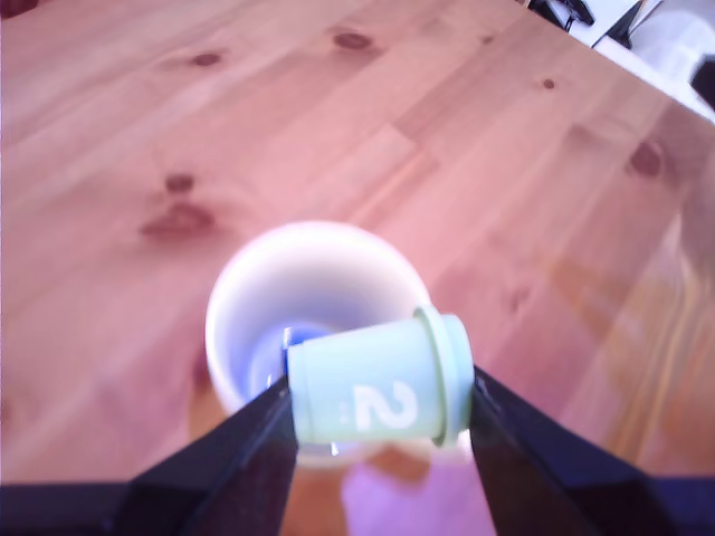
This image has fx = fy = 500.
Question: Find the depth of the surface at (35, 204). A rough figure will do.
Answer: 11 inches.

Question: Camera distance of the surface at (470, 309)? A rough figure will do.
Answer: 11 inches.

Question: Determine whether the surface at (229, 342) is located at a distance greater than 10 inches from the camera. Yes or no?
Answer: No.

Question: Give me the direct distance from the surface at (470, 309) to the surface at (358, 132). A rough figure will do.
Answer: 6 inches.

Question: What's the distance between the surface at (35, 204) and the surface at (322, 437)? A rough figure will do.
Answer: 10 inches.

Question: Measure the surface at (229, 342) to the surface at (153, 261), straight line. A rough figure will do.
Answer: 4 inches.

